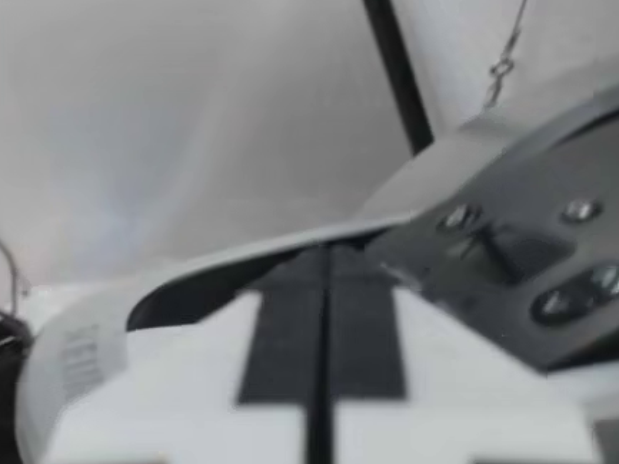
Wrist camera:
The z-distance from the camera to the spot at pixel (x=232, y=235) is 90.5 cm.
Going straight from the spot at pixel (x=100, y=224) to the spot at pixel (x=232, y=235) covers 12.8 cm.
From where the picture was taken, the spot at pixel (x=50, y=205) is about 87.7 cm away.
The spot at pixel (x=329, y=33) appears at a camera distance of 78.3 cm.
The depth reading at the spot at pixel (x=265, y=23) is 77.7 cm.
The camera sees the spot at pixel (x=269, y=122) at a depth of 82.9 cm.
